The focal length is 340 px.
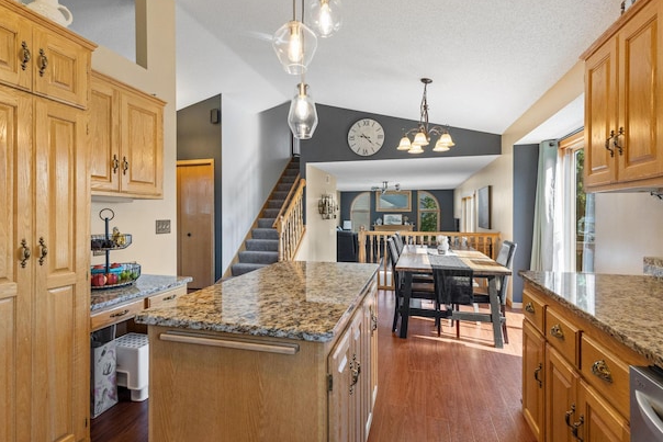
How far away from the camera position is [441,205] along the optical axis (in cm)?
1173

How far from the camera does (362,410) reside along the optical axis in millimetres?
1632

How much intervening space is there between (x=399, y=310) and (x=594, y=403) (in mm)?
2550

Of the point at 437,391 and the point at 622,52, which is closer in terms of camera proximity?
the point at 622,52

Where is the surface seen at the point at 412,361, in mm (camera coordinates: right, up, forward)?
(693, -1207, 2945)

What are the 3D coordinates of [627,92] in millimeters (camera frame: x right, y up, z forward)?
(1335, 580, 1548)

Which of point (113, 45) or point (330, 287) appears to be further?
point (113, 45)

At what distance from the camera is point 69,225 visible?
158cm

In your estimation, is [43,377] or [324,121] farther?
[324,121]

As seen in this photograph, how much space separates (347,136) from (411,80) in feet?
6.41

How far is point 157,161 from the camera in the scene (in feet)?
8.28

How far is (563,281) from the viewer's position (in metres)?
1.79

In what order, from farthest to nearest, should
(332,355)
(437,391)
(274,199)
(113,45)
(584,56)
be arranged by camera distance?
(274,199), (113,45), (437,391), (584,56), (332,355)

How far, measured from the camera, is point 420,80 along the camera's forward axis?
375 cm

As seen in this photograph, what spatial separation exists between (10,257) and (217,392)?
1031 millimetres

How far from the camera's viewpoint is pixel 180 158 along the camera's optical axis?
5.35 meters

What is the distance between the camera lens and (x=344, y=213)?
41.2ft

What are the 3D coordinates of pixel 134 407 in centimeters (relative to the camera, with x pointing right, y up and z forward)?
(-130, -123, 224)

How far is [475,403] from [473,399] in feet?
0.13

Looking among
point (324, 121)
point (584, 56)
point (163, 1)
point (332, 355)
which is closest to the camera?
point (332, 355)

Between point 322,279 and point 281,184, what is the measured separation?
5.74m

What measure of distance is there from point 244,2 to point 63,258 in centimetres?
259

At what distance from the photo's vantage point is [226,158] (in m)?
5.29
